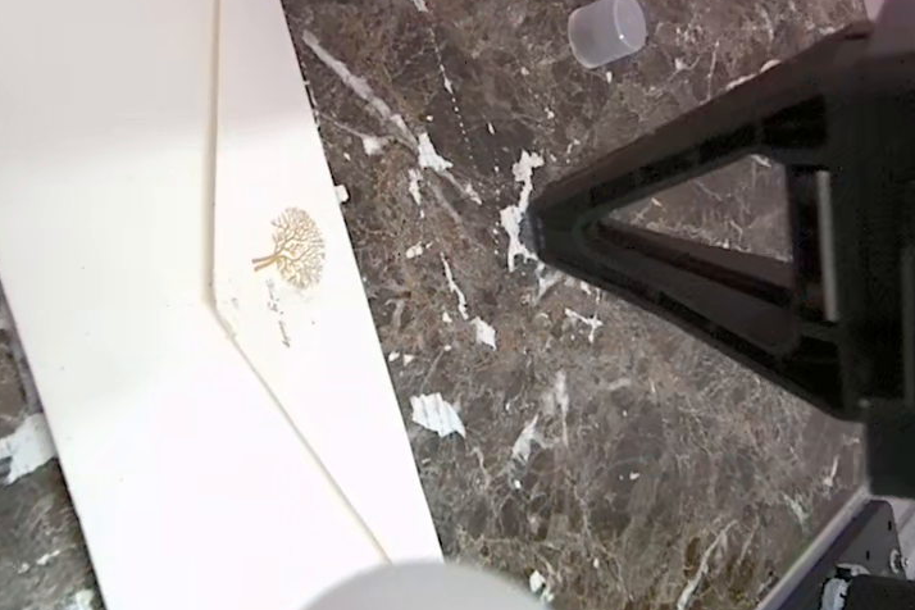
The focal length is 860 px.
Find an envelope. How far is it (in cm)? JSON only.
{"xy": [98, 21], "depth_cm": 23.4}
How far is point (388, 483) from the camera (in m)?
0.285
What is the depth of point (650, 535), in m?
0.385
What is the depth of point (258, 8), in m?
0.273
